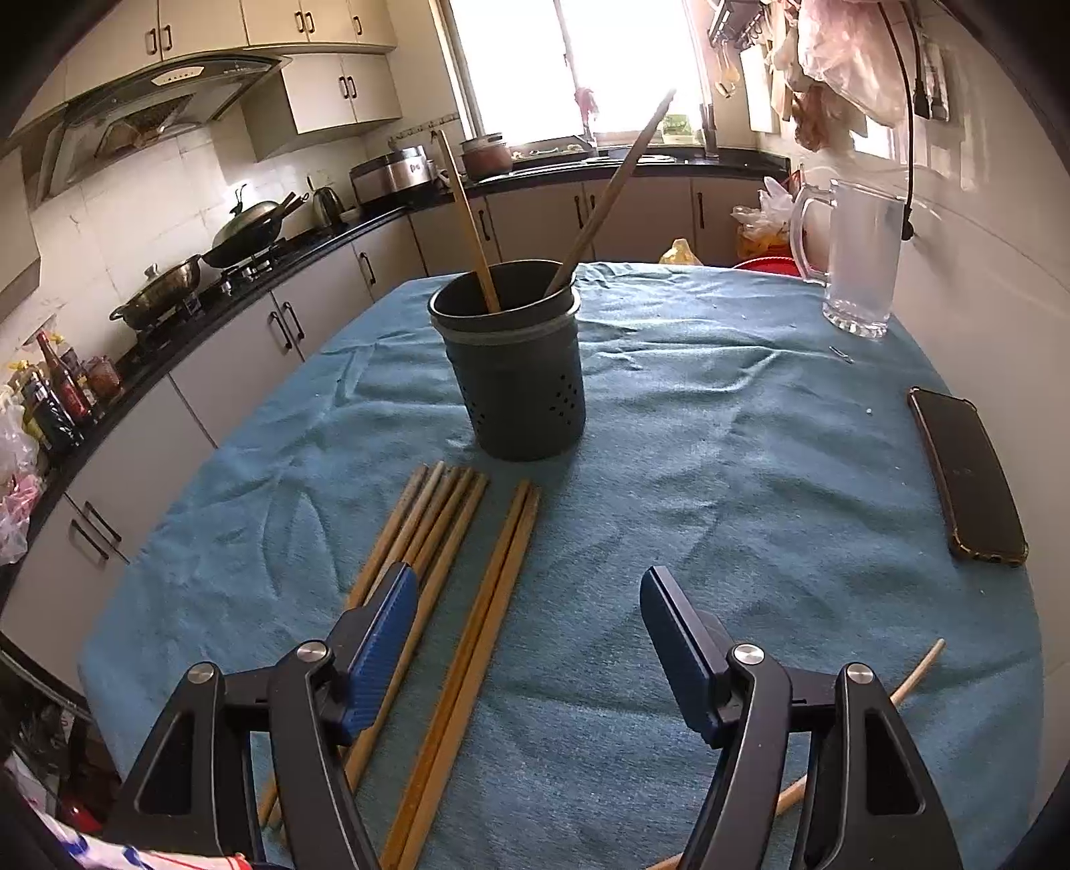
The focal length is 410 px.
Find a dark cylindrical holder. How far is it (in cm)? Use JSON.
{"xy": [514, 361], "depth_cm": 20.4}
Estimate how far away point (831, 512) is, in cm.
18.0
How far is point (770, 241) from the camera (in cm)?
88.8
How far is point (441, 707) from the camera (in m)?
0.150
